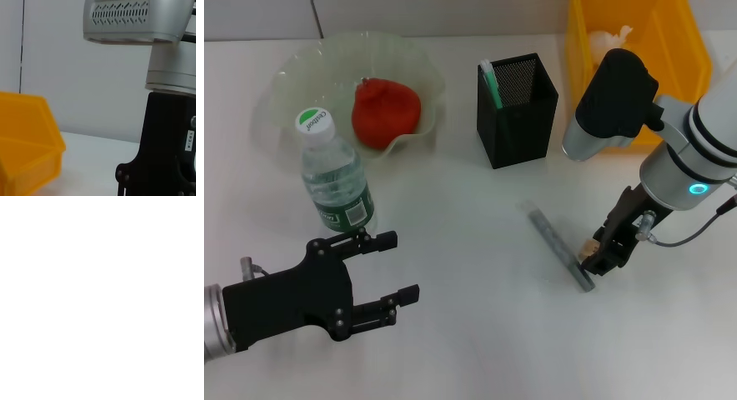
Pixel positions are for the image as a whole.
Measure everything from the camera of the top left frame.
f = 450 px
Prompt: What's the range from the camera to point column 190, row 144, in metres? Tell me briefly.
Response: The distance from the camera to point column 190, row 144 is 0.370 m.

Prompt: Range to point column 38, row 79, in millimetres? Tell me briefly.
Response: The z-distance from the camera to point column 38, row 79 is 912 mm.

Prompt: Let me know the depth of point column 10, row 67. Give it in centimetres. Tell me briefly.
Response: The distance between the lens and point column 10, row 67 is 89.7 cm.

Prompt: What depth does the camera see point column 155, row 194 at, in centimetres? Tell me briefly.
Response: From the lens, point column 155, row 194 is about 37.1 cm away.

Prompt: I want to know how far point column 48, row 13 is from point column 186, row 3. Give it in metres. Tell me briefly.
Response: Point column 48, row 13 and point column 186, row 3 sit about 0.580 m from each other.

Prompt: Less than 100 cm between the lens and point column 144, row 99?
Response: Yep

